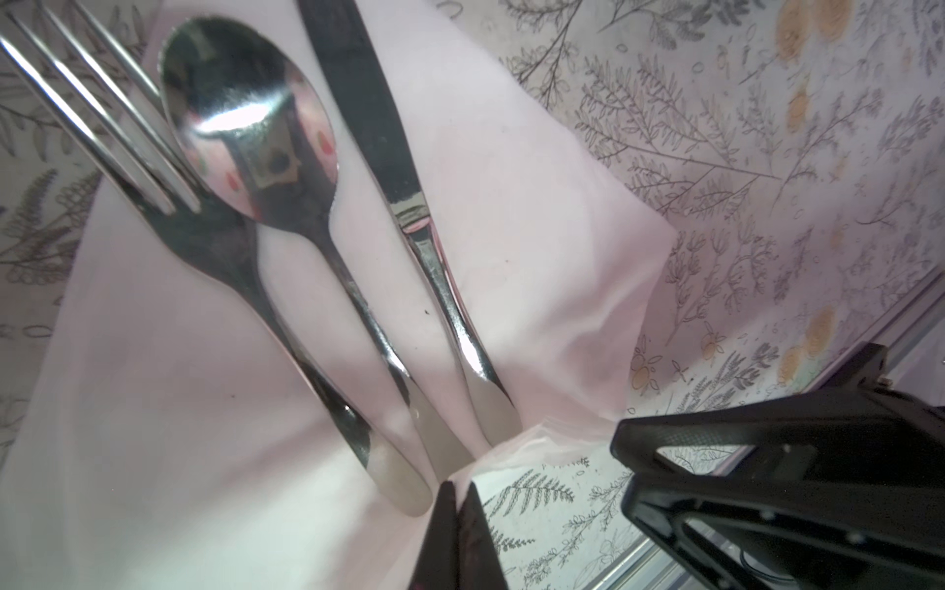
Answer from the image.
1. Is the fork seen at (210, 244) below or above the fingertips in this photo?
Above
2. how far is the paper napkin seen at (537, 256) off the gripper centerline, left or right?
Right 3.3 centimetres
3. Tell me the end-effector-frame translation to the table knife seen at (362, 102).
Left 2.7 centimetres, up 9.5 centimetres, forward 5.2 centimetres
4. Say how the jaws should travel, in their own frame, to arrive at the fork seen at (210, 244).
Left 6.7 centimetres, up 6.2 centimetres, forward 2.8 centimetres
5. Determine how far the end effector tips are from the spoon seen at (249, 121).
Approximately 10.7 centimetres
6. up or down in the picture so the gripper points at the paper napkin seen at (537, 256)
Up
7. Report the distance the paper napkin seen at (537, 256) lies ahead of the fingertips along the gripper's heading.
Approximately 6.6 centimetres
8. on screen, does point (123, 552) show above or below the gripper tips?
Below
